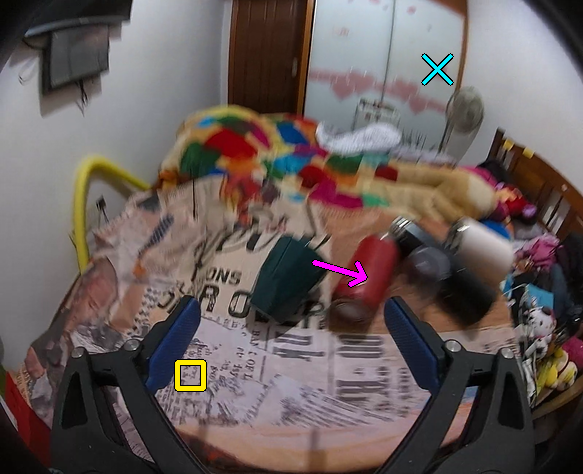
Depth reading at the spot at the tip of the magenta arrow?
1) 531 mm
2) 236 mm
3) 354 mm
2
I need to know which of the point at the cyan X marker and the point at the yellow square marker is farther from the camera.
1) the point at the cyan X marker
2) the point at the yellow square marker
1
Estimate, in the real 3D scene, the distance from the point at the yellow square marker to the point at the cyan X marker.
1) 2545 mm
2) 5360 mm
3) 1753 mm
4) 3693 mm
1
